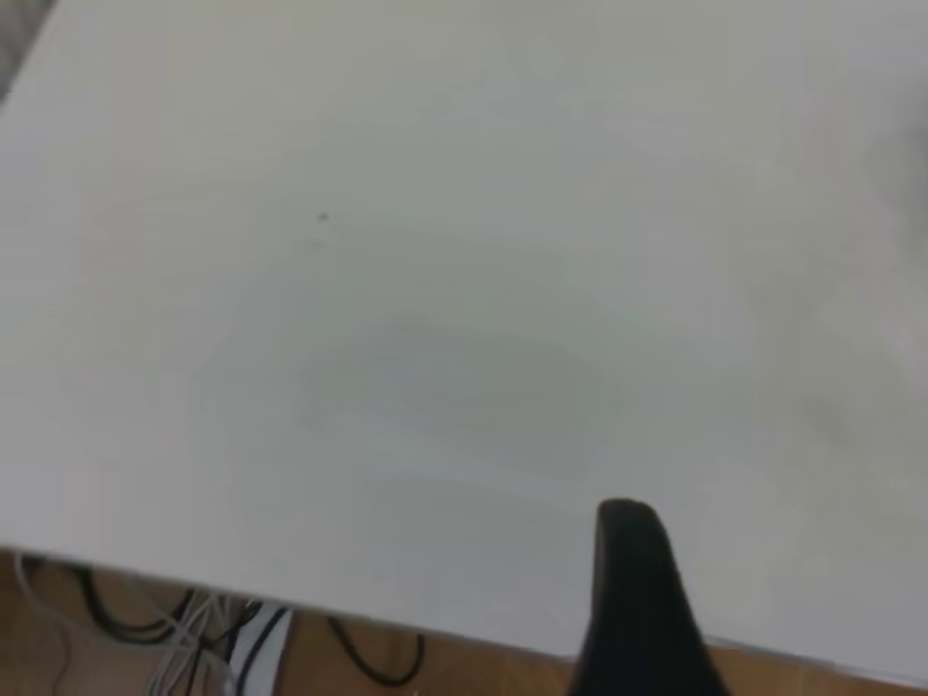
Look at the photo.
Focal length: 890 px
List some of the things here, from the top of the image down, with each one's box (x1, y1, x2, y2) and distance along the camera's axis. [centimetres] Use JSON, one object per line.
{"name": "white cable", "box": [14, 554, 235, 696], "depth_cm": 136.5}
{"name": "black cable", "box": [75, 568, 194, 645], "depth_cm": 137.2}

